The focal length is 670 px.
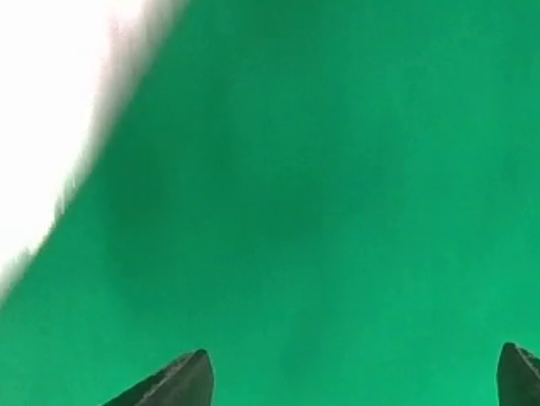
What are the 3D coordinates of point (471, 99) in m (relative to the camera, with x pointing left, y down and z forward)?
(-0.053, -0.027, 0.173)

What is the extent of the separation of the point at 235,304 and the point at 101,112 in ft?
0.19

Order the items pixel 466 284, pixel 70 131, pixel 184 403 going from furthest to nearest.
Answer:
pixel 466 284 → pixel 70 131 → pixel 184 403

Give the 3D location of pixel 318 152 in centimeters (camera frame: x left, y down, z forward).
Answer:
(-1.3, -1.3, 17.2)

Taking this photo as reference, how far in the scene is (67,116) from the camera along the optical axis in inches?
6.42

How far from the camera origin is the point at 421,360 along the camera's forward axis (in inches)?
7.62

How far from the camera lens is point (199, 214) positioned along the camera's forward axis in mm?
172

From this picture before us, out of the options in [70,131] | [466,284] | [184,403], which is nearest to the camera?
[184,403]

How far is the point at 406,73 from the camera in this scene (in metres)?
0.17

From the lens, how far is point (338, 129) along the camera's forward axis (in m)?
0.17

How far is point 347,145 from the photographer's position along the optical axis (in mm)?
172

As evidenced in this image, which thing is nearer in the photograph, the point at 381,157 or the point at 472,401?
the point at 381,157

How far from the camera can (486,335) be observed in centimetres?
19.4

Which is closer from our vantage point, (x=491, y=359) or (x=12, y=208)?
(x=12, y=208)

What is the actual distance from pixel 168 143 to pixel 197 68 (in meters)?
0.02

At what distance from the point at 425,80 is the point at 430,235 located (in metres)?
0.04

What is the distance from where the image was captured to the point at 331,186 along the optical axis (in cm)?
17.5

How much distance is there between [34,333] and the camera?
0.576 ft

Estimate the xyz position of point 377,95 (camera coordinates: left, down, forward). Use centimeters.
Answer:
(-2.7, -2.7, 17.0)

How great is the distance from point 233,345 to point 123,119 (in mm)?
66

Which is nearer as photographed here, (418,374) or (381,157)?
(381,157)

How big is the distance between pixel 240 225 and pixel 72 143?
0.144 feet

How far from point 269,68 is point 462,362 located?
4.10 inches
